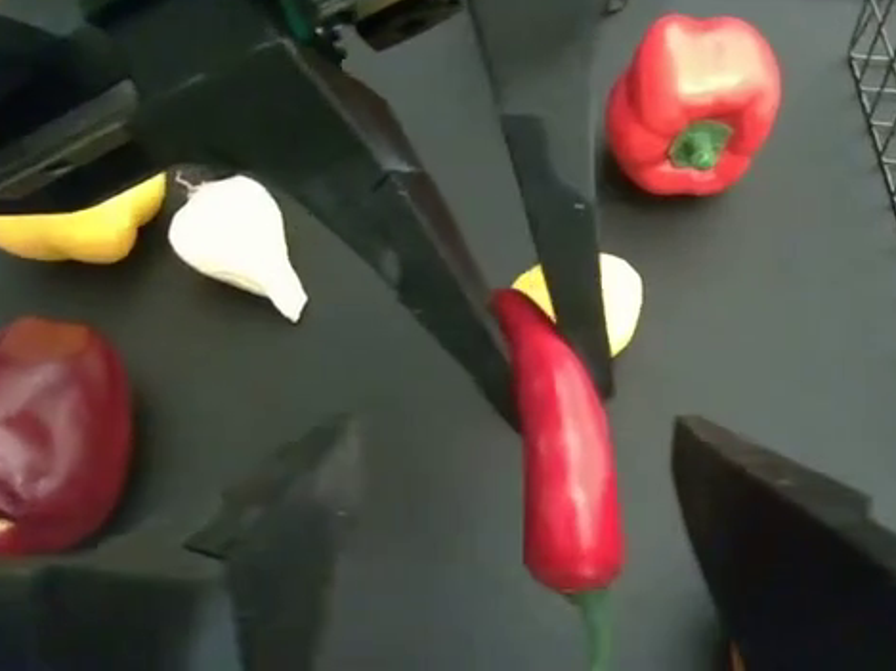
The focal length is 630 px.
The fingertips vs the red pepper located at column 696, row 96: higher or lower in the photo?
The fingertips are lower in the photo.
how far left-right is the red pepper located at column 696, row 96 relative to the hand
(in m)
Probably 0.088 meters to the right.
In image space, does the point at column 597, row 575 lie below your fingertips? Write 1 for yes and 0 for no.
1.
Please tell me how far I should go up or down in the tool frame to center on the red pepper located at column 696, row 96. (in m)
Shift 0.056 meters up.
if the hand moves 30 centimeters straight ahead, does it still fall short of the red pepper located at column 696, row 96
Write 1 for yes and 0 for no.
0
